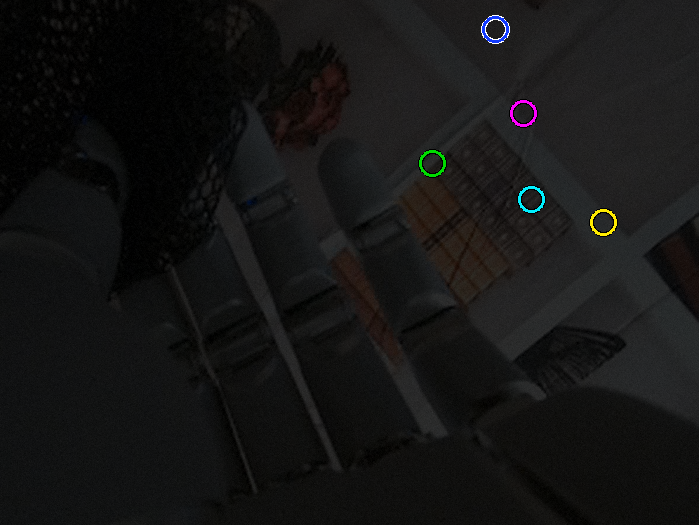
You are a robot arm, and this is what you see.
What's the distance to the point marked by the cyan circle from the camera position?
About 50.4 cm from the camera.

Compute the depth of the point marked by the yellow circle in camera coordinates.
Estimated at 51.1 cm.

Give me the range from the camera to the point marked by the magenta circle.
Maybe 50.9 cm.

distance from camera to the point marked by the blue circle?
Its depth is about 51.4 cm.

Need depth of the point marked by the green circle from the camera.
49.6 cm, roughly.

